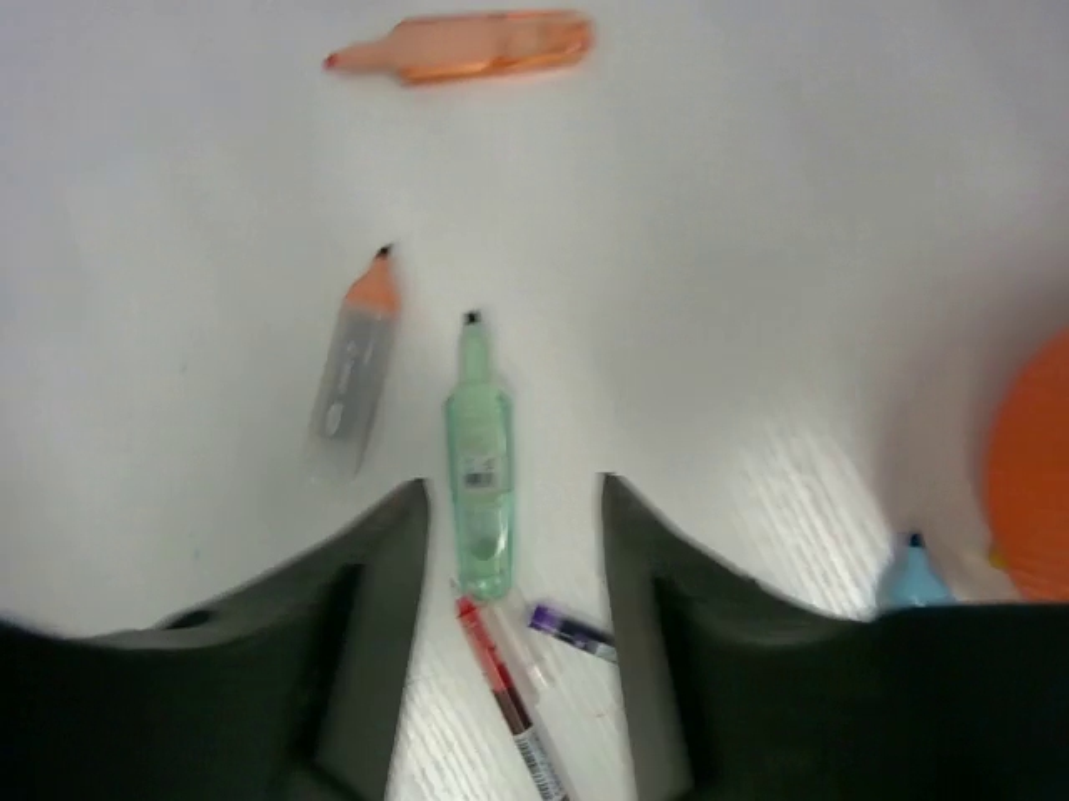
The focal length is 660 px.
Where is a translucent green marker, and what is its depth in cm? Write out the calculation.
Location: (476, 408)
Edge pixels: (473, 312), (487, 599)
Span in the image = sqrt((487 - 473)^2 + (599 - 312)^2) = 287 px
Actual span: about 11.8 cm
Depth = focal length * actual span / span in the image = 660 * 11.8 / 287 = 27.1 cm
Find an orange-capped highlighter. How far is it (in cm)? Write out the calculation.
Location: (503, 42)
Edge pixels: (329, 55), (592, 39)
Span in the image = sqrt((592 - 329)^2 + (55 - 39)^2) = 263 px
Actual span: about 11.5 cm
Depth = focal length * actual span / span in the image = 660 * 11.5 / 263 = 28.9 cm
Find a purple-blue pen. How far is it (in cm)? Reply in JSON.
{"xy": [547, 621], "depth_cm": 26.4}
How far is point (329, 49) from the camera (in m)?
0.29
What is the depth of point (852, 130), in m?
0.27
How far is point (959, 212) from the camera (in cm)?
26.7
